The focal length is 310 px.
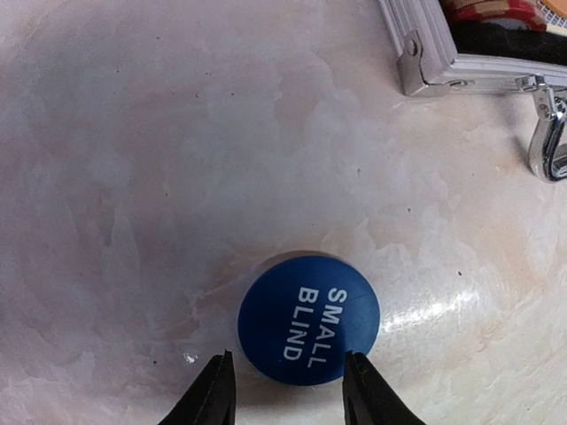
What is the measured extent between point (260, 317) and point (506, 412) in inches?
5.73

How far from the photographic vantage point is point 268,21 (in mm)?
98

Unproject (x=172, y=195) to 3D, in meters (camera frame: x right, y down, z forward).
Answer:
(-0.037, -0.006, 0.100)

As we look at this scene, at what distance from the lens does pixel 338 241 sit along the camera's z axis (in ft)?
0.338

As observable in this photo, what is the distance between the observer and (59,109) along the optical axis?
0.315 feet

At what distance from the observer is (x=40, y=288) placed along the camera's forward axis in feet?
0.325

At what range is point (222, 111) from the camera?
99 millimetres

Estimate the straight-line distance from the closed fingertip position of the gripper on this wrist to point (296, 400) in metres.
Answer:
0.025

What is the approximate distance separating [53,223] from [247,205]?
7.7 centimetres

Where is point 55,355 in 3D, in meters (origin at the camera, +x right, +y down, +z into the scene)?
(-0.099, 0.062, 0.101)

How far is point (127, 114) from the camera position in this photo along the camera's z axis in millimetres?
98

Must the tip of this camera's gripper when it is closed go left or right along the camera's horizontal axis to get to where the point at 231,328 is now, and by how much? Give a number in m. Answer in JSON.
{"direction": "left", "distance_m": 0.020}

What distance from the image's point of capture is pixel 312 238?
103 mm

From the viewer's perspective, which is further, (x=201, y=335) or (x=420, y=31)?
(x=201, y=335)

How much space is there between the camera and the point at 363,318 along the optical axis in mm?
100

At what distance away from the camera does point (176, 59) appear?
0.097 meters

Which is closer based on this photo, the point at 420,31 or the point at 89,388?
the point at 420,31

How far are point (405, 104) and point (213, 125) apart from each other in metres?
0.068

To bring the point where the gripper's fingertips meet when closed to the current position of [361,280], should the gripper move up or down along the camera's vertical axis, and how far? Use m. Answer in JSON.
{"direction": "up", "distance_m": 0.028}

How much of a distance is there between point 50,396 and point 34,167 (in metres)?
0.106

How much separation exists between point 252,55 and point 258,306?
0.278 ft

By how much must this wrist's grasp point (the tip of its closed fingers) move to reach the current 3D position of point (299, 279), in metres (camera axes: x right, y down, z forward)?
(0.004, -0.030, 0.004)

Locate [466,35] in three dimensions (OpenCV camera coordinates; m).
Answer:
(0.053, -0.051, 0.070)

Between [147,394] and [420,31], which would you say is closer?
[420,31]

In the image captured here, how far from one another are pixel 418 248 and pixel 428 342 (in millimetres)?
39
